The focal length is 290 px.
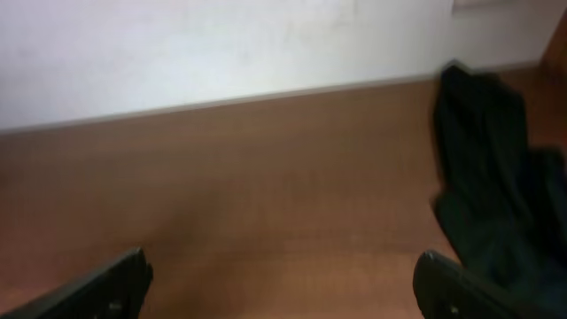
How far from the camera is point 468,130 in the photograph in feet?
1.488

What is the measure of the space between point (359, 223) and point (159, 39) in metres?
0.524

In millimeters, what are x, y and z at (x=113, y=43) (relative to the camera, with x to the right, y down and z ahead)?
(-345, -237, 589)

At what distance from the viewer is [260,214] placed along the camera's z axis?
16.40 inches

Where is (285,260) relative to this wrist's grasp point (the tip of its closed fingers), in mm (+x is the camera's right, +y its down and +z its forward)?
(6, 93, 266)

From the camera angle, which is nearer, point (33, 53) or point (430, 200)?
point (430, 200)

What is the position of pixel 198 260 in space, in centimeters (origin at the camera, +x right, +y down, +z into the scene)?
(-10.8, 13.5, 37.6)

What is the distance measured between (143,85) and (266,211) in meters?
0.446

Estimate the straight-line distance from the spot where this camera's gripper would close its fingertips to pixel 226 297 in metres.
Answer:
0.281

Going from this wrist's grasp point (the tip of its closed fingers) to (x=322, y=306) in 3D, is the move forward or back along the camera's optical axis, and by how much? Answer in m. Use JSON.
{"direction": "forward", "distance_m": 0.220}

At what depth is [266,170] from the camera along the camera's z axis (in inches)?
18.96

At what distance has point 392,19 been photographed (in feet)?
1.865

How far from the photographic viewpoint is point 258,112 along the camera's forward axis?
615 mm

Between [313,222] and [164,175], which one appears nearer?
[313,222]

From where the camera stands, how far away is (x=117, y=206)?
46.8cm

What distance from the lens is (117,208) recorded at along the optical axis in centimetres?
46.4

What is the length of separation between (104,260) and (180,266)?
0.117m

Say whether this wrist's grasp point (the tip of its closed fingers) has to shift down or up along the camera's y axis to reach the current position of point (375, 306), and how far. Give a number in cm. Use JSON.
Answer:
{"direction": "down", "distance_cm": 12.4}

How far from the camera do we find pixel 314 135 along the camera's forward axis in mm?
531

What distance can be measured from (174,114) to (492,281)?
630mm

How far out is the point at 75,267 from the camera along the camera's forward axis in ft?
1.296

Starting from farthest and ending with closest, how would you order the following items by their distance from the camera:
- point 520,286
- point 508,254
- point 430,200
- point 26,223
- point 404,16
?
point 404,16 → point 26,223 → point 430,200 → point 508,254 → point 520,286

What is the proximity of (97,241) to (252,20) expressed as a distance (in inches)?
18.59

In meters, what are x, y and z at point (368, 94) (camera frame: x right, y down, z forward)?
(0.186, -0.135, 0.605)

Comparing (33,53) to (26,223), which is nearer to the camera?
(26,223)

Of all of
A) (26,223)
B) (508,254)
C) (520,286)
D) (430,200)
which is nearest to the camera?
(520,286)

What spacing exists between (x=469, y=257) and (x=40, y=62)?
852mm
